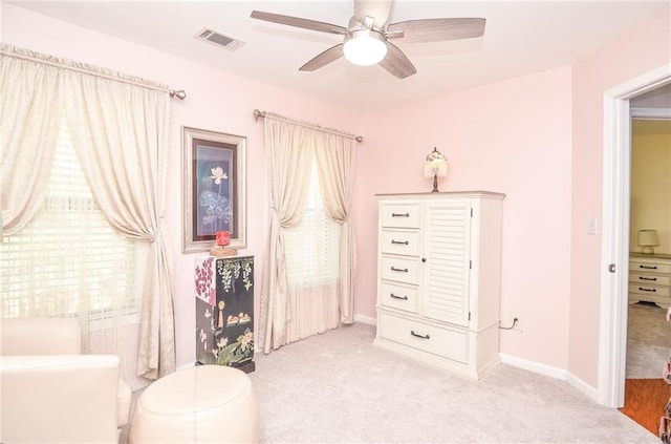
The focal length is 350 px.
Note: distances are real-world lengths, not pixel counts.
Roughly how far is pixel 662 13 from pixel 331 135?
103 inches

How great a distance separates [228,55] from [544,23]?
2.17 meters

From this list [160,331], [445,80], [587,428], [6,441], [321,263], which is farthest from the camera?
[321,263]

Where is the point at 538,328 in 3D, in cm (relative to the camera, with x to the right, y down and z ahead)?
(168, 88, 291)

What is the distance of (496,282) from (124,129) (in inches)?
123

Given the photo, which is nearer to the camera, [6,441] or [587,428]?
[6,441]

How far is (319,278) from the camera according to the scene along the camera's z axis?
12.2 ft

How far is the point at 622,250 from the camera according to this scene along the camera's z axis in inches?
92.4

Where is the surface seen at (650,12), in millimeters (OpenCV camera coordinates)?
(1793, -1193, 2000)

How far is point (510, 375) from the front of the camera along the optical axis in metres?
2.81

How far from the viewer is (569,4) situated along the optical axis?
1963 mm

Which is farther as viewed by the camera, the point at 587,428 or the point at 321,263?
the point at 321,263

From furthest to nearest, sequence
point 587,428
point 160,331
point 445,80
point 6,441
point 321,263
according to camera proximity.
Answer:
point 321,263 → point 445,80 → point 160,331 → point 587,428 → point 6,441

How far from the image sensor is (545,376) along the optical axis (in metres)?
2.80

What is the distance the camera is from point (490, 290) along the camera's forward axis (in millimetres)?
2949

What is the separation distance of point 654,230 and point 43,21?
23.1 feet

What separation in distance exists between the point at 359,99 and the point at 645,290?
4698 millimetres

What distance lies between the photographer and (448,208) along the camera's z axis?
115 inches

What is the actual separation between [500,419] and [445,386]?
47 centimetres

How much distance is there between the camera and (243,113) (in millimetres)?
3119

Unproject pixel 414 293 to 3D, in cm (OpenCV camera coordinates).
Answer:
(71, 64, 314)

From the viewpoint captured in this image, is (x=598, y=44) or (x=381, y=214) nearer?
(x=598, y=44)

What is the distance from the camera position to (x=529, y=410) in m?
2.27
